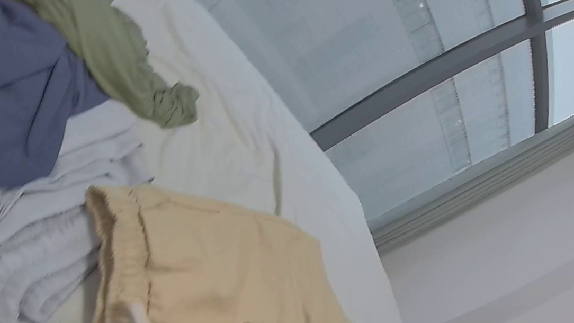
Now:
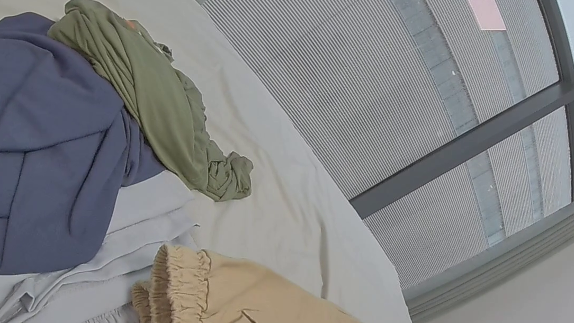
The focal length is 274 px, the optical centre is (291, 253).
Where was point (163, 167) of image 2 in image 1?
[107, 96]
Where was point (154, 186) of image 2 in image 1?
[100, 113]
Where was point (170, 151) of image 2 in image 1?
[113, 81]
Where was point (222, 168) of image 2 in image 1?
[167, 96]
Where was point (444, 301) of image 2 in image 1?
[410, 230]
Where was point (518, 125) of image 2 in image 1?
[483, 56]
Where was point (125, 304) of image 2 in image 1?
[79, 207]
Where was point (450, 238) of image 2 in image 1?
[415, 168]
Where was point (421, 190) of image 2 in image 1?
[384, 120]
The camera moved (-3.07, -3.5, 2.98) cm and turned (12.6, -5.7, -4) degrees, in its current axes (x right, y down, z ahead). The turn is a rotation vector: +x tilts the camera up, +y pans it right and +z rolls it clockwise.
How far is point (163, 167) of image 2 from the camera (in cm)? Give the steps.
Match in image 1: (107, 96)
Lens distortion: too large to triangulate
Estimated depth ≈ 24.6 cm
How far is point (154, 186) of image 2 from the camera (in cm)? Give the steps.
Match in image 1: (100, 113)
Lens distortion: too large to triangulate
Estimated depth ≈ 22.7 cm
